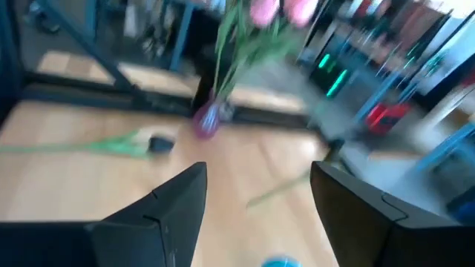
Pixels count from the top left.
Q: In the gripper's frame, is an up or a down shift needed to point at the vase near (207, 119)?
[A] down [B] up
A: [A] down
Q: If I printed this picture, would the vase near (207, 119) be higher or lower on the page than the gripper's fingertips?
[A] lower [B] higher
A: [B] higher
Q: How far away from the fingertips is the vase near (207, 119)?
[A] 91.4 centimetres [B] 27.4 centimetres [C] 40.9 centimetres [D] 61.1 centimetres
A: [C] 40.9 centimetres
